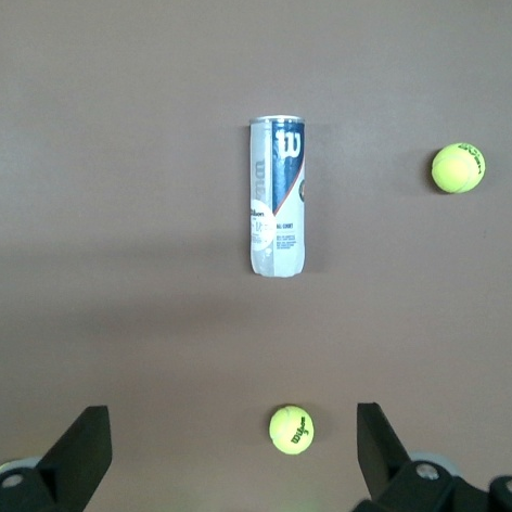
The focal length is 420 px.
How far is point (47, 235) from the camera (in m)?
0.631
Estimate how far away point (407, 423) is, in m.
0.677
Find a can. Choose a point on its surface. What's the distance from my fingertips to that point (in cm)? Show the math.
Where the fingertips would meet: pixel (234, 410), depth ≈ 16.4 cm
Can: pixel (277, 195), depth ≈ 54.7 cm
Forward = object depth - fingertip depth = 54.7 - 16.4 = 38.3 cm
Right of the fingertips ≈ 3.1 cm
Down from the fingertips ≈ -14.0 cm
Distance = √(forward² + right² + down²) = √(38.3² + 3.1² + (-14.0)²) = 40.9 cm
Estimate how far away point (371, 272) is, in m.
0.634
